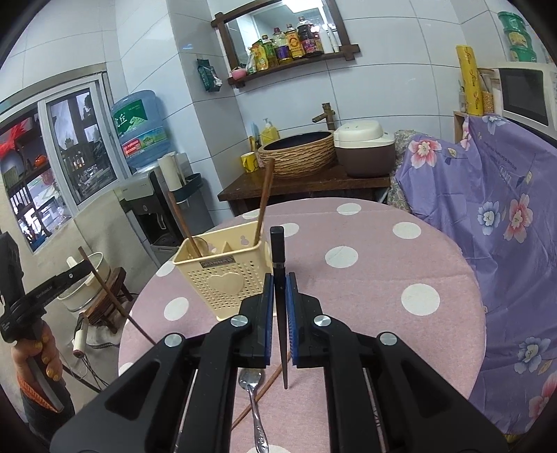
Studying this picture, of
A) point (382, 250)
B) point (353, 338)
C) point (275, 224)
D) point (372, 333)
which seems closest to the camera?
point (353, 338)

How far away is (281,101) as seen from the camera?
109.3 cm

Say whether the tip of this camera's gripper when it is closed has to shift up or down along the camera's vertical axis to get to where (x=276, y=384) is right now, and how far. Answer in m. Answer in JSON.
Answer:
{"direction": "down", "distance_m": 0.186}

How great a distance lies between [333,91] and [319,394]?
1.233m

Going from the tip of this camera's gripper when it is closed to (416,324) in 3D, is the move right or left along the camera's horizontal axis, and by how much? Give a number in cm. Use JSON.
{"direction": "right", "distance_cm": 20.7}

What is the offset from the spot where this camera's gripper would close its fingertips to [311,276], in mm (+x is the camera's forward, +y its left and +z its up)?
(281, -61, -65)

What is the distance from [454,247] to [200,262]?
48.6 centimetres

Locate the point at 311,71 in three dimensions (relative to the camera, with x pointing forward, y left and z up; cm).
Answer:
(94.0, -17.3, 83.6)

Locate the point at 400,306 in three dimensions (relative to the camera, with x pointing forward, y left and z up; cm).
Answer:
(28.9, -19.7, -13.3)

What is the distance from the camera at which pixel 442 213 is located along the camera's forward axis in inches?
23.59

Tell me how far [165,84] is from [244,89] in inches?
19.15

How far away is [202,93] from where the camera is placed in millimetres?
896

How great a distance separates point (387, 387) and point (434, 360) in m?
0.273

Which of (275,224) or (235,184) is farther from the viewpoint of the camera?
(235,184)

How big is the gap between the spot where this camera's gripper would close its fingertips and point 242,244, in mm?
225

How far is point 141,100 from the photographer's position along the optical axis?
0.731 metres

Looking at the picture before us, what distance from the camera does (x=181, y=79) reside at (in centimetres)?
78.2

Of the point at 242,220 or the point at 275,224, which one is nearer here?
the point at 275,224

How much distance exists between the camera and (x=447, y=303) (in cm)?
25.3

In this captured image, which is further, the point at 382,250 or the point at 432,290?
the point at 382,250

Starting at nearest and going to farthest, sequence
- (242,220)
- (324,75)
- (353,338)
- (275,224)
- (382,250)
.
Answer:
(353,338)
(382,250)
(275,224)
(242,220)
(324,75)

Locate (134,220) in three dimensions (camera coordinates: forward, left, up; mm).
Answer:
(1042, 839, 26)

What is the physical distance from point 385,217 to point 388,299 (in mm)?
256

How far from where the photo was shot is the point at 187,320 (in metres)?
0.382

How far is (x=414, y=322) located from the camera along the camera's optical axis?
25.5 centimetres

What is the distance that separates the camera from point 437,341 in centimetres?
21.1

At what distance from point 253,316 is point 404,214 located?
0.532 metres
